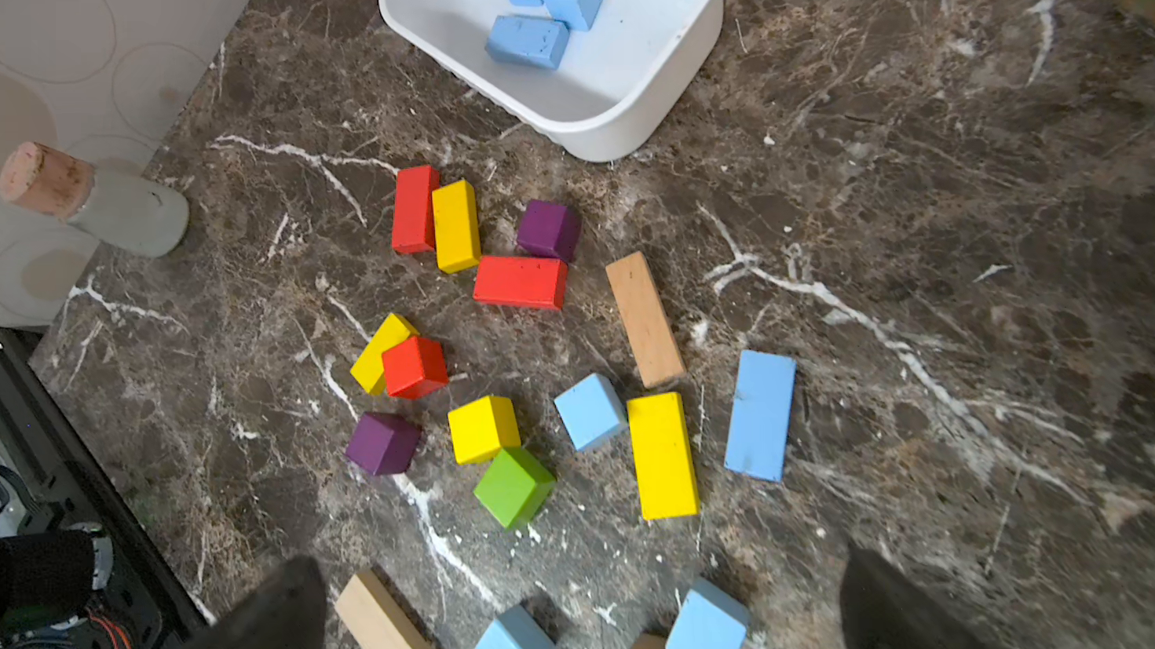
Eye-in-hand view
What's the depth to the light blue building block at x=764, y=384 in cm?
28.4 cm.
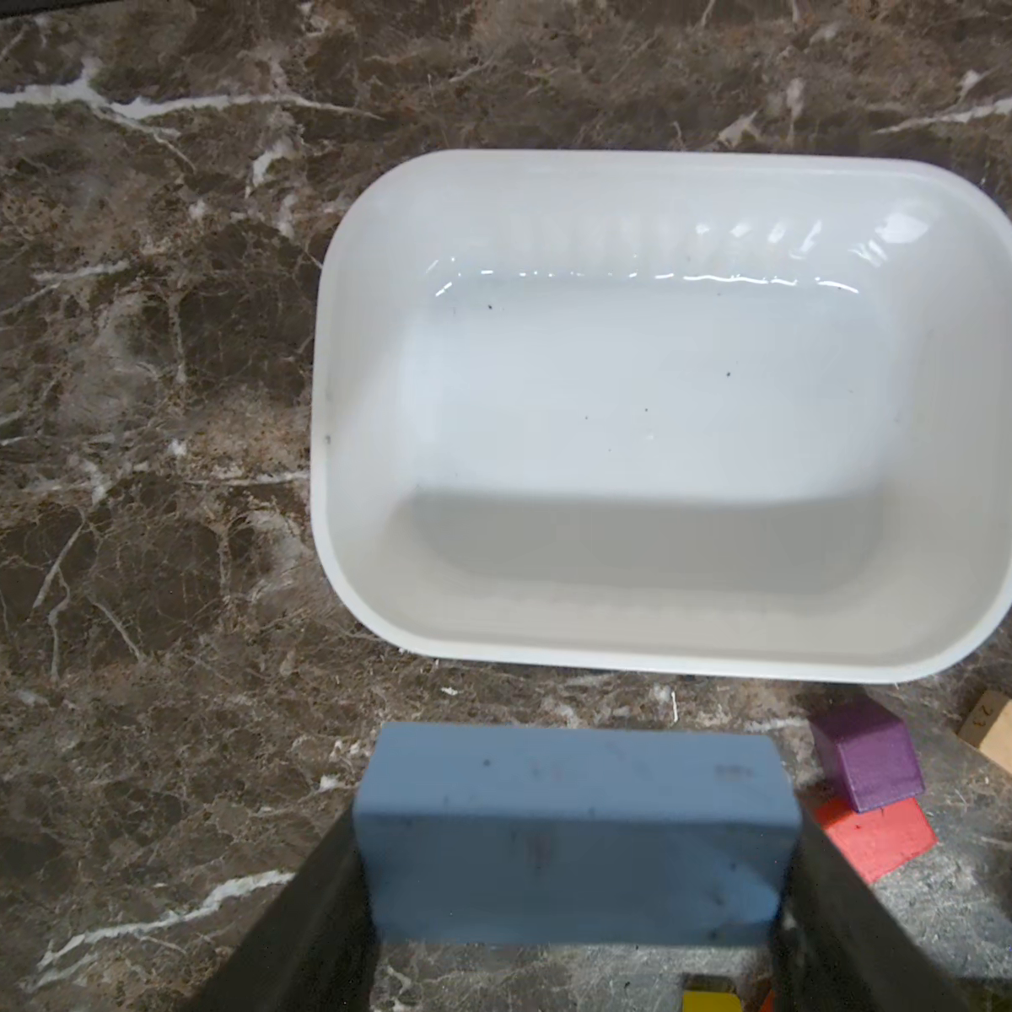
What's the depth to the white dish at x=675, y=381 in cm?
25.3 cm.
